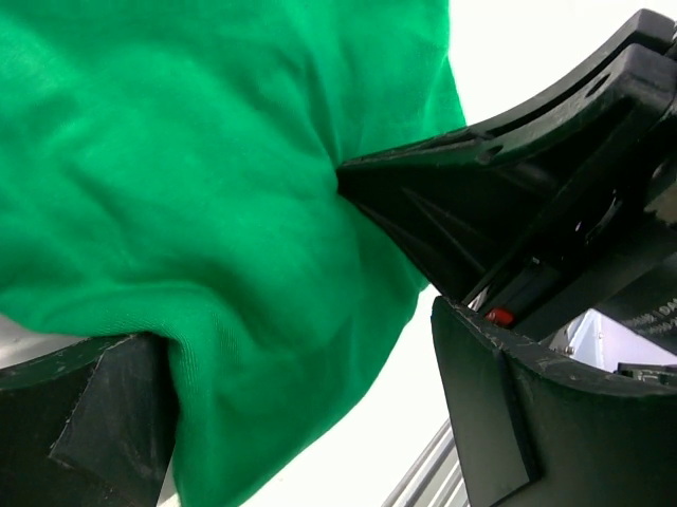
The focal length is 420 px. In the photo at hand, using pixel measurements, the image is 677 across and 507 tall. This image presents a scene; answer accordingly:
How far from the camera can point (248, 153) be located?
0.14 meters

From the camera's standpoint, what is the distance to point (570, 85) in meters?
0.12

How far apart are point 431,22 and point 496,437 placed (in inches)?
6.85

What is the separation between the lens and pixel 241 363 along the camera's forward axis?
134mm

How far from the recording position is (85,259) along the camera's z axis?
109 mm

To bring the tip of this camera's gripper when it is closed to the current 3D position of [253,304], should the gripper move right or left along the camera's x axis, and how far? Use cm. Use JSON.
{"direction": "left", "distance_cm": 2.0}

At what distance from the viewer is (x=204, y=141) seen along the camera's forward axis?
12.6 cm

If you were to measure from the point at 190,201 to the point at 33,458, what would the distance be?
2.94 inches

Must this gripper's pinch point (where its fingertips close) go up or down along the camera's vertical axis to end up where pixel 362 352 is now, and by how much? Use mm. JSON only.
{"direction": "down", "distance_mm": 25}

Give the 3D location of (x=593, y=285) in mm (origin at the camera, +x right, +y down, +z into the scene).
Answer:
(75, 8, 117)

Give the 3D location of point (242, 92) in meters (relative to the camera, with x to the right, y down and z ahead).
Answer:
(-0.028, -0.054, 0.134)

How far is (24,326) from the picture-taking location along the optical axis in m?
0.11

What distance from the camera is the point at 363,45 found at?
171 mm

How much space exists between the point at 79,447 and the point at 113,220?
0.06 metres

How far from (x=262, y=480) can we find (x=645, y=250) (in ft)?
0.45

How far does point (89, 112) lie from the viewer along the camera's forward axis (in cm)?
10.8

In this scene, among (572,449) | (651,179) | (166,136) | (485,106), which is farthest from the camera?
(485,106)

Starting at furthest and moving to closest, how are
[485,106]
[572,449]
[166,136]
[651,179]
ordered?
1. [485,106]
2. [166,136]
3. [651,179]
4. [572,449]

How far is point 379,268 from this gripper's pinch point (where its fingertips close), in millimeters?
50

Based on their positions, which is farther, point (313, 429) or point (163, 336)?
point (313, 429)

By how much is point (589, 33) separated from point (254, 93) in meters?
0.56

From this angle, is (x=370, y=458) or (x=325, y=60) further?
(x=370, y=458)

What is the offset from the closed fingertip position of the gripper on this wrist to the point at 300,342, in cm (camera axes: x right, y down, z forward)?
(-0.5, 1.4, 0.2)

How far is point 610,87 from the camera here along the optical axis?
0.10 metres

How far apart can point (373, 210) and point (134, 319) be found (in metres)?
0.11

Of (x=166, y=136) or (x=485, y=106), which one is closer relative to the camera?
(x=166, y=136)

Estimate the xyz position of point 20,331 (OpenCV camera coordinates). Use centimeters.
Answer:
(-8.6, 2.0, 11.3)
